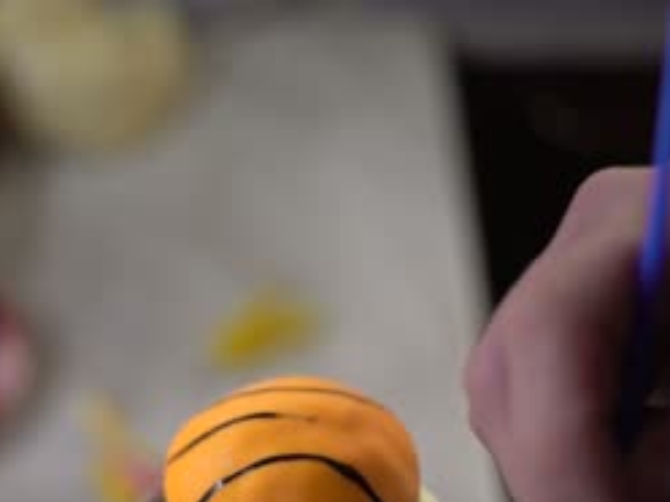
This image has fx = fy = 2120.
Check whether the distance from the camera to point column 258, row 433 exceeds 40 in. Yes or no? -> No.
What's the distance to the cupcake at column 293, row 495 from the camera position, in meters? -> 0.521 m.
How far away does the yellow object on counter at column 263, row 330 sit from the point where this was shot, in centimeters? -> 87.1 cm.
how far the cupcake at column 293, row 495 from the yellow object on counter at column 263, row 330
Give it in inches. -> 13.9 in.
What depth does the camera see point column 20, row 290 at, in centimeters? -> 92.5 cm.
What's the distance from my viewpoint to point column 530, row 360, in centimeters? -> 48.2 cm.
